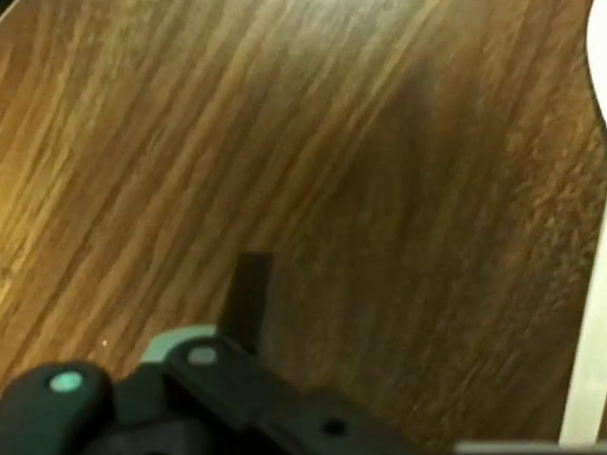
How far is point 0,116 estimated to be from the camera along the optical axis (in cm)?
21.3

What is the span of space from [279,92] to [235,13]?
2.4 cm

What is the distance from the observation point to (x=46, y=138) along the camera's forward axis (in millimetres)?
215

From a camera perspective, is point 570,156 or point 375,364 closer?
point 570,156

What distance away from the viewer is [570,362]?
0.224 metres

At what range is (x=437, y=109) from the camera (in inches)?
8.09

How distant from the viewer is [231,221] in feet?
0.715

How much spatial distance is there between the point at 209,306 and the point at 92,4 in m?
0.090

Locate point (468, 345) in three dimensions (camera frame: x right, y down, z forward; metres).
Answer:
(0.048, 0.034, 0.224)

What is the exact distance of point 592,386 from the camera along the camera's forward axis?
0.727 feet

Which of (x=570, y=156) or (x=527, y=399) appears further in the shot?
(x=527, y=399)

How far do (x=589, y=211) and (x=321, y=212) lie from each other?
0.248ft

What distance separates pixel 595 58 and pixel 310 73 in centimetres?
7.5

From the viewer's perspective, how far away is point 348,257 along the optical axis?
219 mm

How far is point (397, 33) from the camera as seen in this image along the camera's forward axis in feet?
0.657

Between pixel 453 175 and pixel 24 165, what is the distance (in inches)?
4.72

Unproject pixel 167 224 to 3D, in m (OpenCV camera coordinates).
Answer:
(-0.039, -0.001, 0.219)

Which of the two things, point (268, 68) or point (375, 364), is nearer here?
point (268, 68)

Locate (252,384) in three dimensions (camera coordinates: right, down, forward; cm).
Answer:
(-0.7, 2.2, 10.7)

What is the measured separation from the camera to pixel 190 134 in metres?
0.212

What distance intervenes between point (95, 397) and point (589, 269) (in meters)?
0.155
